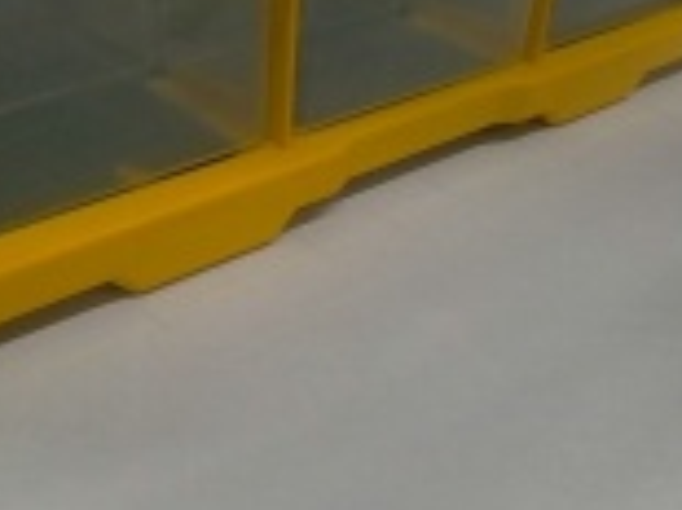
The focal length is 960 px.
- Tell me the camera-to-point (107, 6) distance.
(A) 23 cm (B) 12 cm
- A
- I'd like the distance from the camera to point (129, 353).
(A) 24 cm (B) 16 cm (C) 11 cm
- A
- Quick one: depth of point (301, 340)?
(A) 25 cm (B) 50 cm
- A
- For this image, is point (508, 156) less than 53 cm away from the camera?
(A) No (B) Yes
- B
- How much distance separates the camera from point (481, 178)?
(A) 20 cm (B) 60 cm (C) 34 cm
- C
